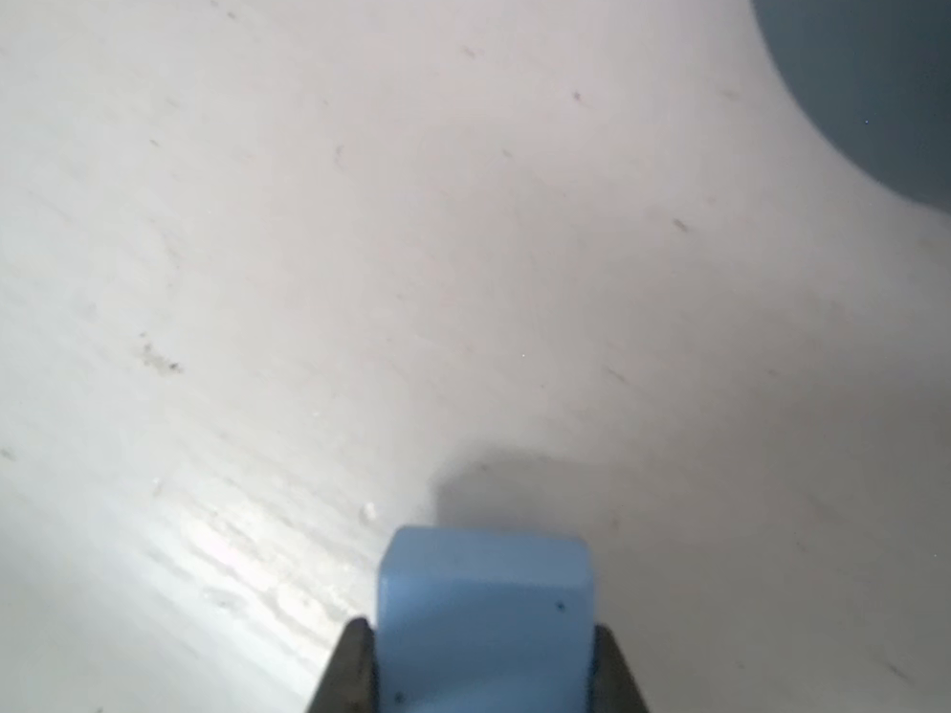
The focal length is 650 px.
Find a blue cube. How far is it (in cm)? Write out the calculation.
Pixel: (482, 597)
Edge pixels: (377, 664), (589, 677)
Apparent size = sqrt((589 - 377)**2 + (677 - 664)**2) = 212 px
Real size ~ 2.7 cm
Distance = focal length * real size / apparent size = 650 * 2.7 / 212 = 8.3 cm
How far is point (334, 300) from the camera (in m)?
0.103
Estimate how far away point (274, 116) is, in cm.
10.2
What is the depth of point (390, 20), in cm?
10.0
